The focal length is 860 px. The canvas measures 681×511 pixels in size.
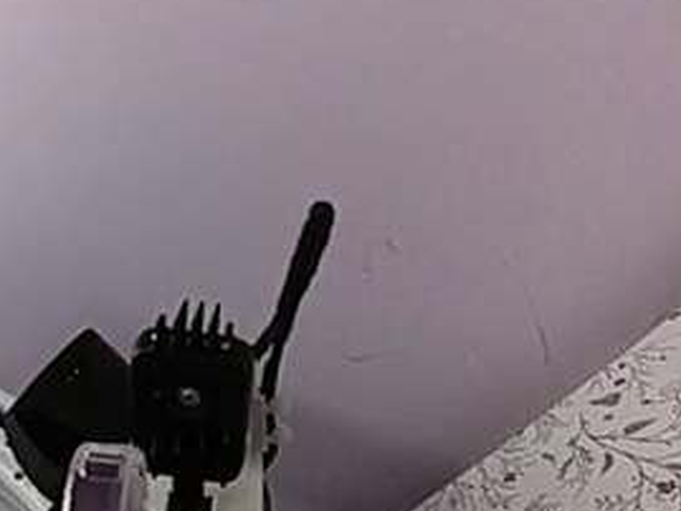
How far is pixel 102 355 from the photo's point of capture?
1.165 feet

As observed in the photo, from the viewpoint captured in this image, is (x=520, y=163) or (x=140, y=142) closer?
(x=140, y=142)

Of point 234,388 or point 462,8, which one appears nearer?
point 234,388

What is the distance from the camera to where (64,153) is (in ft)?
2.356

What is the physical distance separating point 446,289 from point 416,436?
14.9cm

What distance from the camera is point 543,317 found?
2.804 feet

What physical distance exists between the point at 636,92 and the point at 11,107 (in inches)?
23.57

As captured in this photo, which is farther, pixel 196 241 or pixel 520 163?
pixel 520 163

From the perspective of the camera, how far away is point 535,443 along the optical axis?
2.479ft

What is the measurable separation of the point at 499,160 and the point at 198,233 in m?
0.292

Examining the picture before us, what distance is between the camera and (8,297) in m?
0.723

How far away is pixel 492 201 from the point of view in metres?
0.822

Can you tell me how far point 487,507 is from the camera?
713mm

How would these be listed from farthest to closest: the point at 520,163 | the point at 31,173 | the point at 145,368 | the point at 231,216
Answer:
the point at 520,163 > the point at 231,216 > the point at 31,173 > the point at 145,368

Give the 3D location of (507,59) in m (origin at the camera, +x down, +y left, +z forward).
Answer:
(-0.189, -0.159, 0.804)

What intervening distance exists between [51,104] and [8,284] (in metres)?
0.161

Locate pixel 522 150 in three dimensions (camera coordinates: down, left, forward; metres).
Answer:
(-0.103, -0.175, 0.822)

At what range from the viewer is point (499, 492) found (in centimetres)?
72.0

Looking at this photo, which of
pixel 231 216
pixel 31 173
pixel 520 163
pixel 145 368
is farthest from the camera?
pixel 520 163

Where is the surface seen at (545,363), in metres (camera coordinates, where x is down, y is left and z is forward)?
(0.107, -0.210, 0.864)

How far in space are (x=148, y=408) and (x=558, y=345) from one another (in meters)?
0.677

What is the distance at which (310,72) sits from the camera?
76.1 centimetres

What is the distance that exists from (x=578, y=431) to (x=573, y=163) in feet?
0.879
